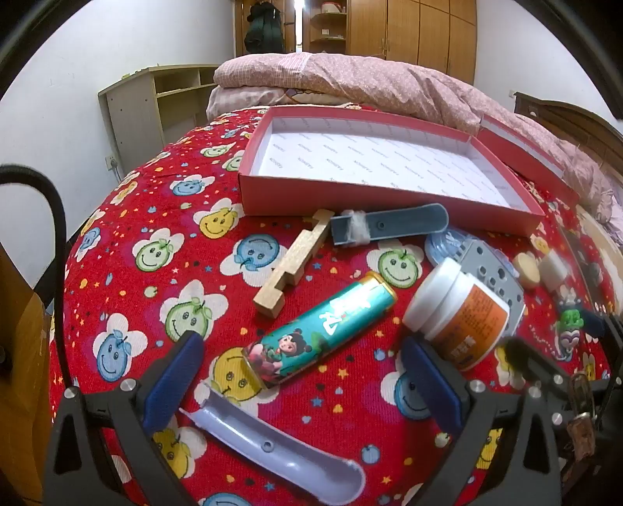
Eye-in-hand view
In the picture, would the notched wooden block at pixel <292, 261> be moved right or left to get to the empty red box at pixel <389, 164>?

Right

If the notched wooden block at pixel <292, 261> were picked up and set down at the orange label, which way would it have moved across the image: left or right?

Right

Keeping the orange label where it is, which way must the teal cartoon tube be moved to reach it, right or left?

Right

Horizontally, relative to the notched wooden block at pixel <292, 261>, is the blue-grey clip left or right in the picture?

Right

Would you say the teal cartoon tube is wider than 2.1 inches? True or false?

False

